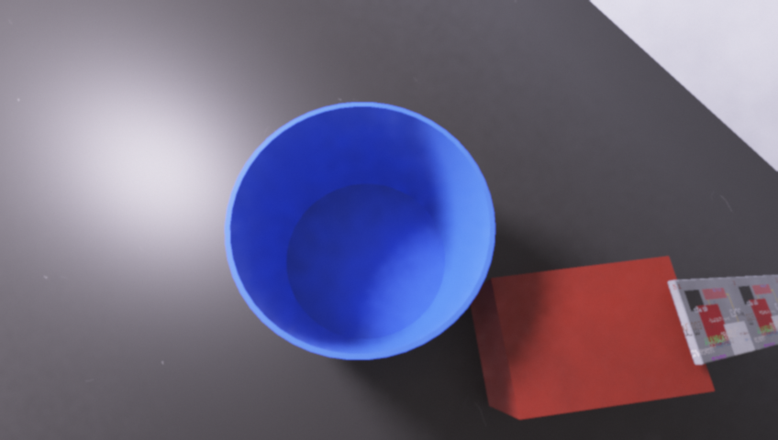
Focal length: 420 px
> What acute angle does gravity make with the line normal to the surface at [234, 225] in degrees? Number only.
89
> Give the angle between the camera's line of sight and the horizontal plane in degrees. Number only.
72
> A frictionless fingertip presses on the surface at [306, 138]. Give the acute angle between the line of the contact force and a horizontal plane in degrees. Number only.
1
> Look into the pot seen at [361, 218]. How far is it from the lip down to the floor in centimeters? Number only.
8.9
